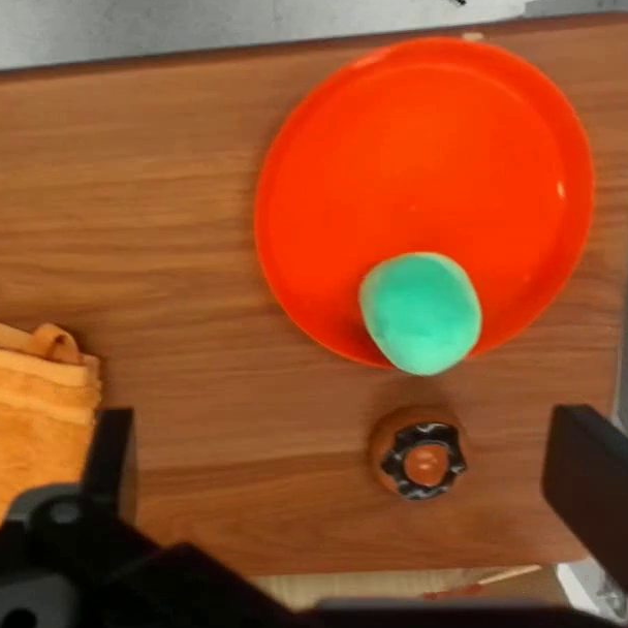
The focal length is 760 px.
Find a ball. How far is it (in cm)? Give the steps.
Position in the image: (419, 312)
Endpoints: (359, 309), (482, 319)
Span in the image = √((482 − 359)² + (319 − 309)²) = 123 px
Real span ≈ 6.5 cm
Distance from the camera = focal length × real span / span in the image = 760 × 6.5 / 123 = 40.2 cm
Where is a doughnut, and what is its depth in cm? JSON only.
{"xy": [407, 459], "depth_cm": 47.7}
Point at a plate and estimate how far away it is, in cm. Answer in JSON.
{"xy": [427, 147], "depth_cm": 43.0}
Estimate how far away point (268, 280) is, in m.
0.446
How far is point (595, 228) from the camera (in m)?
0.444
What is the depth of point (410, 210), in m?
0.443
